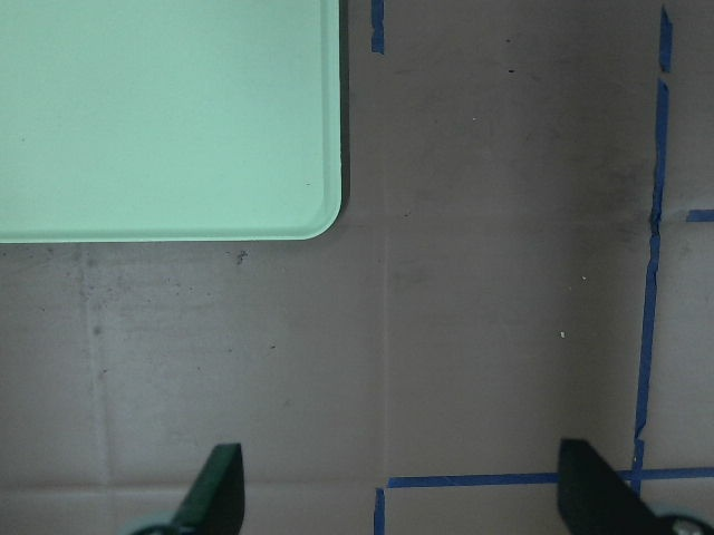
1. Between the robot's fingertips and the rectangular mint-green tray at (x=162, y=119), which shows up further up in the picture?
The rectangular mint-green tray at (x=162, y=119) is further up in the picture.
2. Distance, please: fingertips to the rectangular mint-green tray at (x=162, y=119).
I estimate 355 mm.
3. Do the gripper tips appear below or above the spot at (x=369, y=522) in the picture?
The gripper tips appear above the spot at (x=369, y=522) in the picture.
